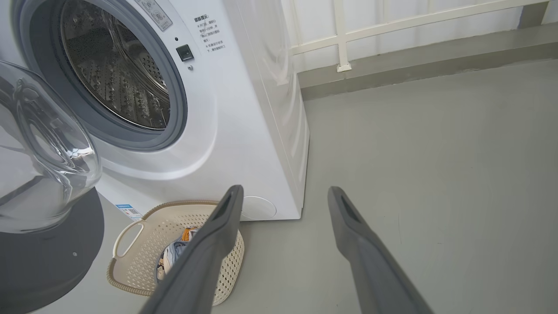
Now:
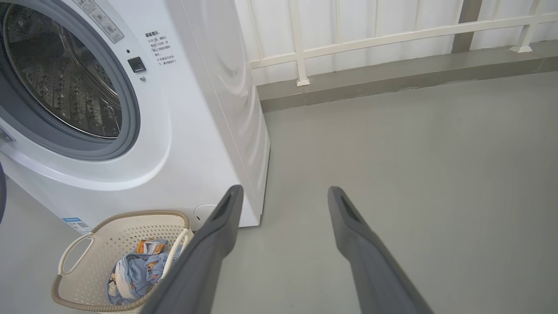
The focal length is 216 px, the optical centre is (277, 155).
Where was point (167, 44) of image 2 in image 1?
[216, 28]
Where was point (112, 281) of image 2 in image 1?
[160, 265]
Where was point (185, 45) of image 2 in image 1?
[234, 29]
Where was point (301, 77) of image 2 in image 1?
[342, 62]
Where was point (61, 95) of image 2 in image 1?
[112, 88]
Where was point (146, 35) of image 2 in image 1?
[195, 19]
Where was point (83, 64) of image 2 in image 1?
[130, 58]
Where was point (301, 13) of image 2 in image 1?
out of view
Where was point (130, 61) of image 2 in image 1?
[178, 49]
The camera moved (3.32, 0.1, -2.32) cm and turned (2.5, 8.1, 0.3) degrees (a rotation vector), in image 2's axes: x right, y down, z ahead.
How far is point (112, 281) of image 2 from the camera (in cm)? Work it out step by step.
Same point in image 1: (160, 265)
Lens distortion: too large to triangulate
Estimated depth ≈ 48.5 cm
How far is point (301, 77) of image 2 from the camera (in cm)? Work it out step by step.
Same point in image 1: (342, 62)
Lens distortion: small
Without the rotation = (342, 62) rotated by (-2.5, -8.1, -0.3) degrees = (309, 75)
Disparity in x = 309 - 301 = 8 px, too small to triangulate
Estimated depth ≈ 108.9 cm
